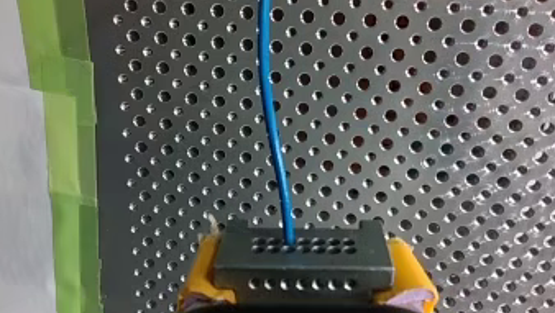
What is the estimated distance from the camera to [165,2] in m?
0.339

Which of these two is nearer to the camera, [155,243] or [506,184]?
[506,184]

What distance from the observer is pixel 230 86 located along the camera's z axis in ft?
1.149

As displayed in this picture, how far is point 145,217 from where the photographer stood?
15.68 inches

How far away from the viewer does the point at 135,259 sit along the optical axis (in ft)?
1.345

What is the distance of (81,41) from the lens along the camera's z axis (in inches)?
14.13

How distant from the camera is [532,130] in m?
0.319

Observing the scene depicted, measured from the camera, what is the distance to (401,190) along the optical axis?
0.348 metres

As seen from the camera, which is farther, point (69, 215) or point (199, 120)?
point (69, 215)

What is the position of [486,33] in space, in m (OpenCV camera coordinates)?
(0.130, -0.076, 0.307)

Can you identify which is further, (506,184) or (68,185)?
(68,185)

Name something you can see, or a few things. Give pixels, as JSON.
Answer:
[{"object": "blue cable", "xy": [270, 94]}, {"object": "dark grey connector", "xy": [304, 264]}]

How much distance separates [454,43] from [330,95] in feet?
0.278

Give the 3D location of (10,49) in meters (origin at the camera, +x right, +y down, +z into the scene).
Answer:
(-0.193, -0.077, 0.372)

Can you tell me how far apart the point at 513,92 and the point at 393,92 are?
0.075m

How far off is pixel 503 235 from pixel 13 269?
0.406 m

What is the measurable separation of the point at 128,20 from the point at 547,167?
0.299m

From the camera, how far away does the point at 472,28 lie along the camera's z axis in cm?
31.0
